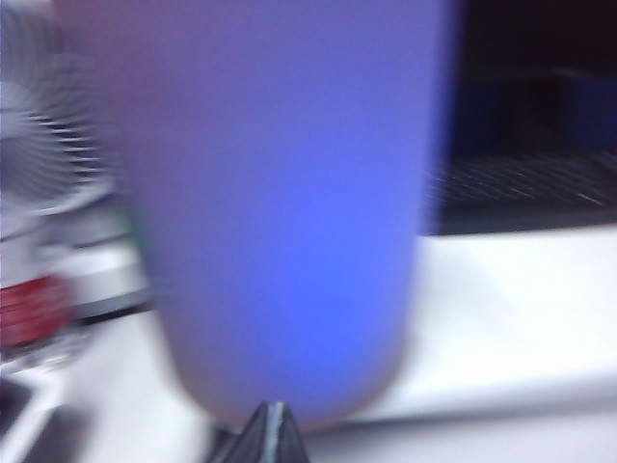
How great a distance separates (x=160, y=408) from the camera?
31.7 centimetres

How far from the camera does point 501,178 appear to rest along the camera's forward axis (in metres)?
0.473

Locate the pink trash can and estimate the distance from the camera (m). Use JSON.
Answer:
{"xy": [289, 193], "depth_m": 0.175}

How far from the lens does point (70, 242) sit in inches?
17.40

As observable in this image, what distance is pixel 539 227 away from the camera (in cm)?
42.8

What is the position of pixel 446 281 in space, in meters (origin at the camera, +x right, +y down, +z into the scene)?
(0.104, 0.039, 0.351)

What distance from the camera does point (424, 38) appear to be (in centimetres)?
17.6

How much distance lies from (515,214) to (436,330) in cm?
19.2

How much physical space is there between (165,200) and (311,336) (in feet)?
0.304

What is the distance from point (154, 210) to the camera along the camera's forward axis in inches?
7.28

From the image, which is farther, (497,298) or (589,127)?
(589,127)

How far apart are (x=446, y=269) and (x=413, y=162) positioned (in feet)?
0.619

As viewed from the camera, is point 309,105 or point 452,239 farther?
point 452,239

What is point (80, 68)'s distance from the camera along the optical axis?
0.544 ft

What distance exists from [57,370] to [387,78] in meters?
0.353

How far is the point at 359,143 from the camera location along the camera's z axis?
176mm

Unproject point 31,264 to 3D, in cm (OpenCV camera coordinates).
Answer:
(-22.3, 2.5, 34.4)

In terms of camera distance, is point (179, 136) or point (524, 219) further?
point (524, 219)
